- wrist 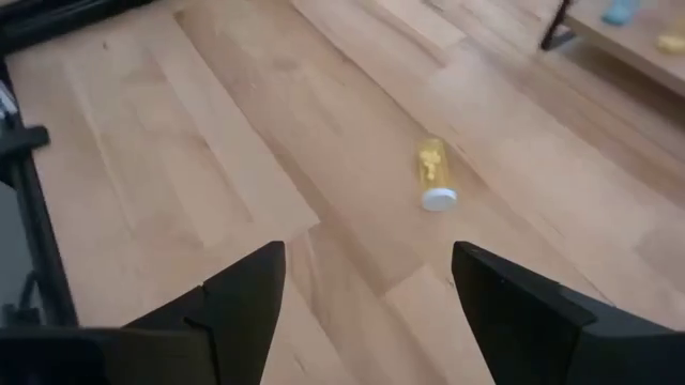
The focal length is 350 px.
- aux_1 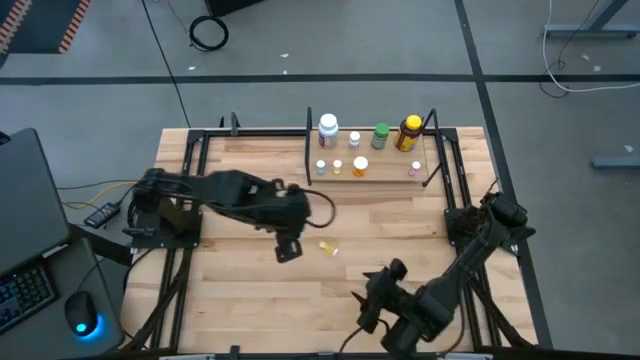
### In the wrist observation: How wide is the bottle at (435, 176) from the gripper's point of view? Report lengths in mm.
27mm

